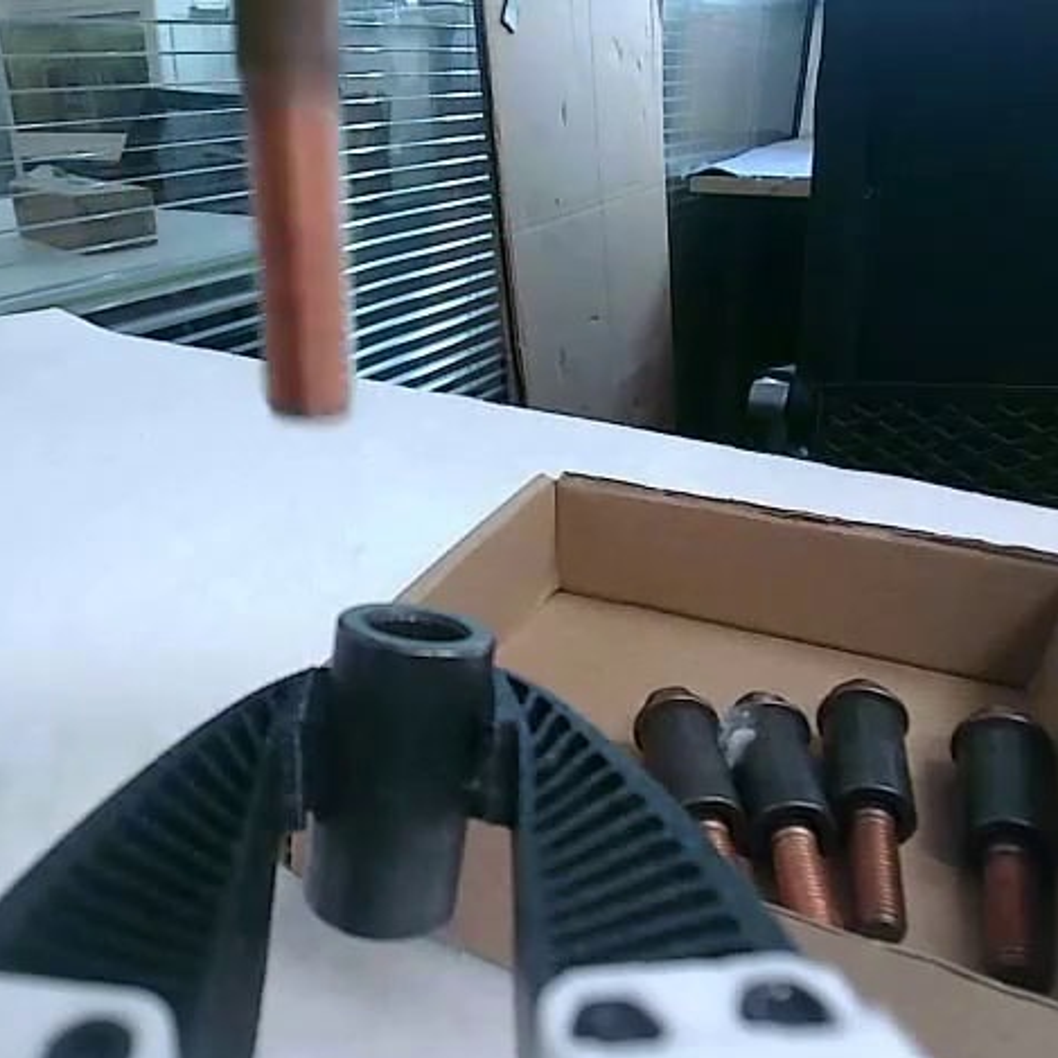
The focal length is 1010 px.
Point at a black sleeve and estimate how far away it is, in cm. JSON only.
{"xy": [393, 790], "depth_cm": 11.8}
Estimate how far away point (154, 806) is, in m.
0.10
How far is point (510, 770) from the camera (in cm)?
11.5
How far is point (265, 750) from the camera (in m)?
0.11
